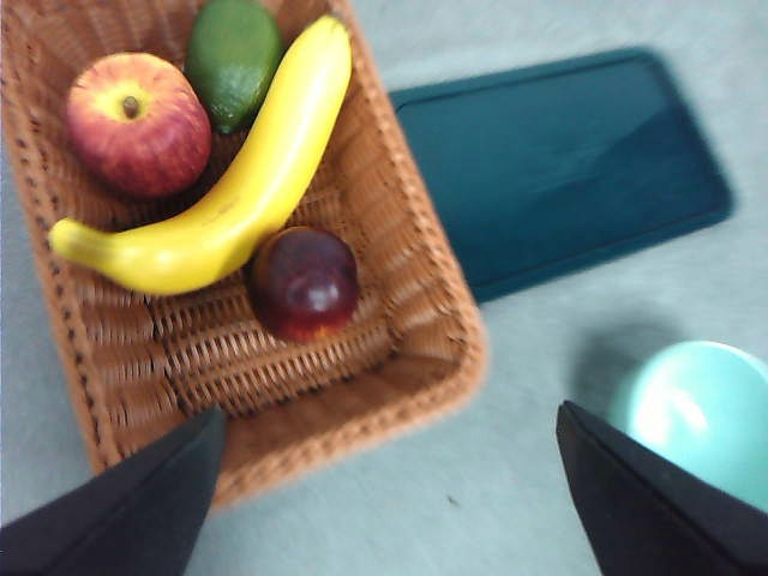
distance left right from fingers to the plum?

4.6 centimeters to the left

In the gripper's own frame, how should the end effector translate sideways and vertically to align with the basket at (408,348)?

0.8 centimeters to the right, 7.6 centimeters down

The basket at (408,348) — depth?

~32.5 centimeters

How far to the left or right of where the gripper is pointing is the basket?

0.8 centimeters to the right

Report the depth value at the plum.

~27.3 centimeters

